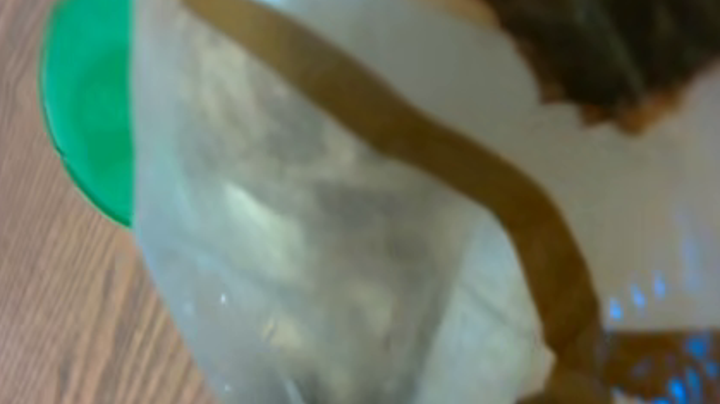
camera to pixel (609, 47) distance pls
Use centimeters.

approximately 16.4 centimeters

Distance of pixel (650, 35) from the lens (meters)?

approximately 0.159 meters

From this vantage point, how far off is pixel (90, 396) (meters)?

approximately 0.302 meters

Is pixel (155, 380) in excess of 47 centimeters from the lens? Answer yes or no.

no

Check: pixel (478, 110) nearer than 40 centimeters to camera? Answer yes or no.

yes

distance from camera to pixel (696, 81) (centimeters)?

approximately 15.8 centimeters

